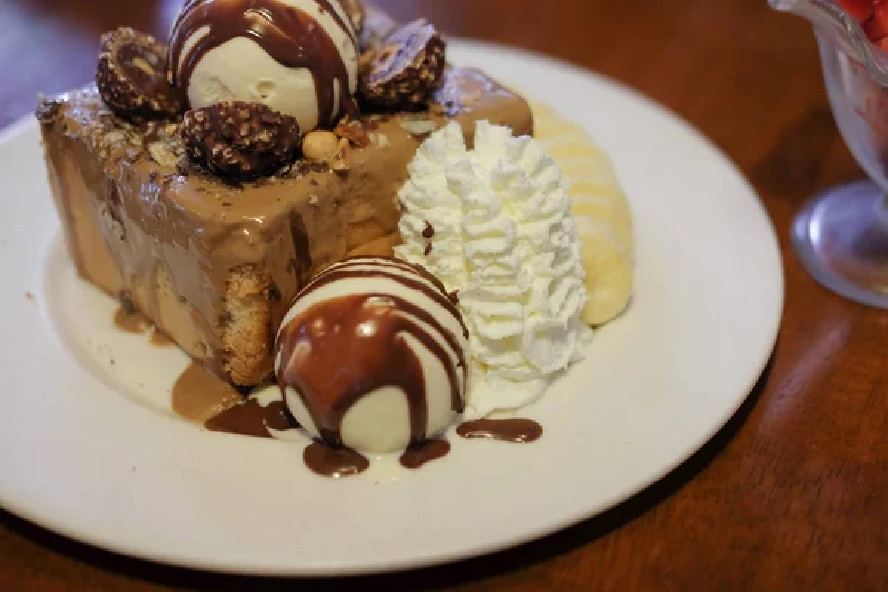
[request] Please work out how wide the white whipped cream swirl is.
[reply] 0.051 m
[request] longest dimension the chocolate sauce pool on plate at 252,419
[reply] 0.026 m
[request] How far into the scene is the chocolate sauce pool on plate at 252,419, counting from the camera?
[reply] 0.366 m
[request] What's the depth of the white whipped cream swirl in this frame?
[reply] 0.361 m
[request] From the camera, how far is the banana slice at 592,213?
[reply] 0.401 m
